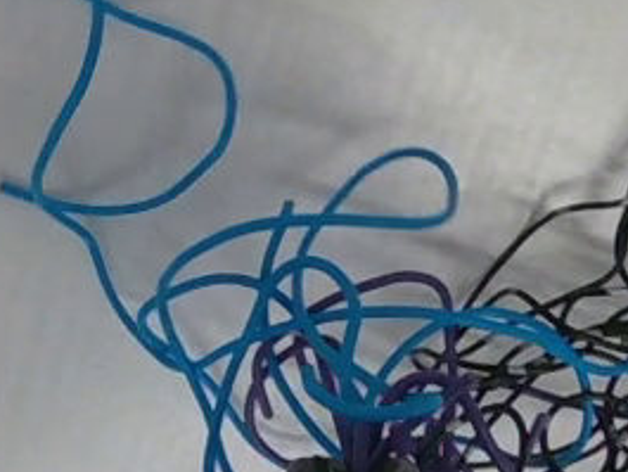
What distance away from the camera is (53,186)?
0.669ft

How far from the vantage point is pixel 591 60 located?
0.206 meters

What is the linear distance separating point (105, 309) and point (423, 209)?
2.65 inches

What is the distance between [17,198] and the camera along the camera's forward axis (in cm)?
20.4

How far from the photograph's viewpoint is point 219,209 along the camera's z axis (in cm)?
20.7

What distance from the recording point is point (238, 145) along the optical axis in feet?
0.671

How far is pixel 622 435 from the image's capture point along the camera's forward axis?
22.2cm

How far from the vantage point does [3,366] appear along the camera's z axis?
21.2 cm

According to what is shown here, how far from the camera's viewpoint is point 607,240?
0.214 m

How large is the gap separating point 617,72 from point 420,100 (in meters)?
0.040

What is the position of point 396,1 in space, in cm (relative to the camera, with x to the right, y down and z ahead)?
(1.6, -4.4, 20.1)

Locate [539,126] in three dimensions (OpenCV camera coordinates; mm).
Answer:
(45, -22, 208)

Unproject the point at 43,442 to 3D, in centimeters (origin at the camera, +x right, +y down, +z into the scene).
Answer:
(-5.7, 4.3, 21.6)

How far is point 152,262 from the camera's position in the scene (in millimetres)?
209

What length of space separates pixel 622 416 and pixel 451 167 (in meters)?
0.068
